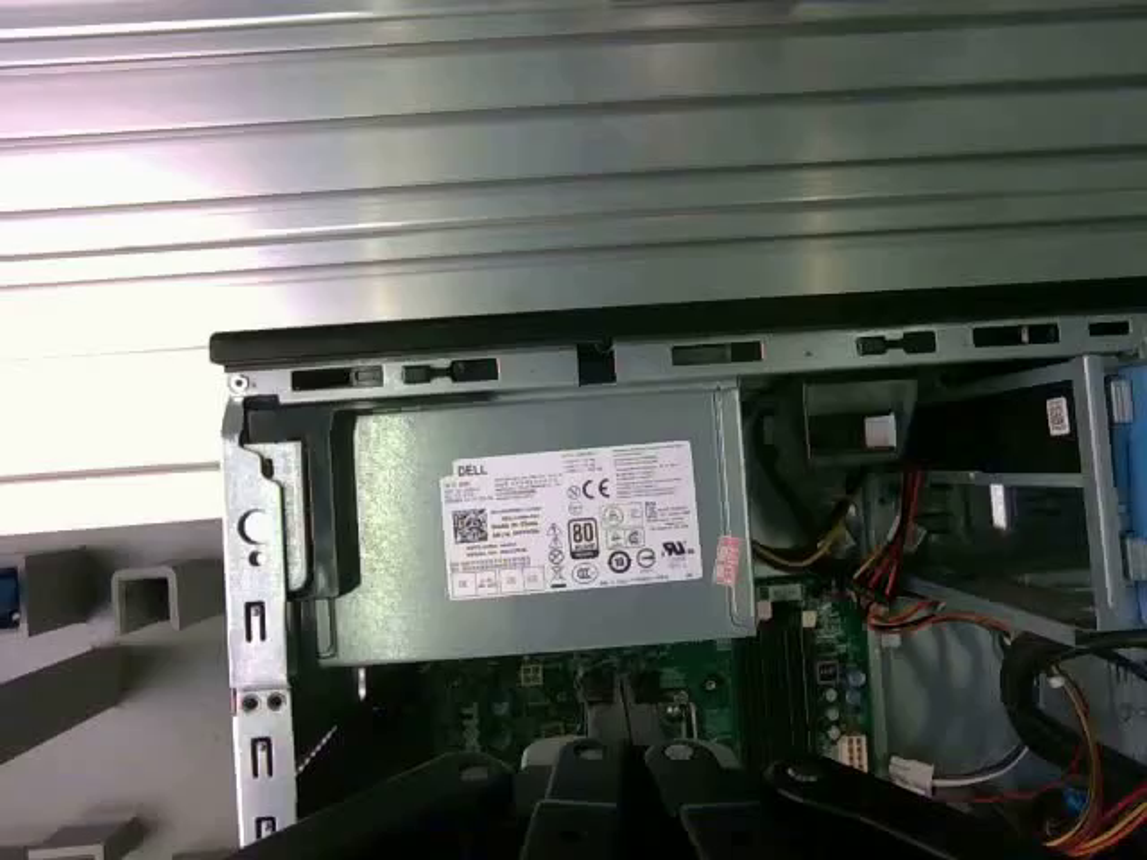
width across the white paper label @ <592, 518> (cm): 4.1
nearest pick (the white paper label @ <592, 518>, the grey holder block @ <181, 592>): white paper label
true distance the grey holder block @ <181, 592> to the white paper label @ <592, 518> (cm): 22.3
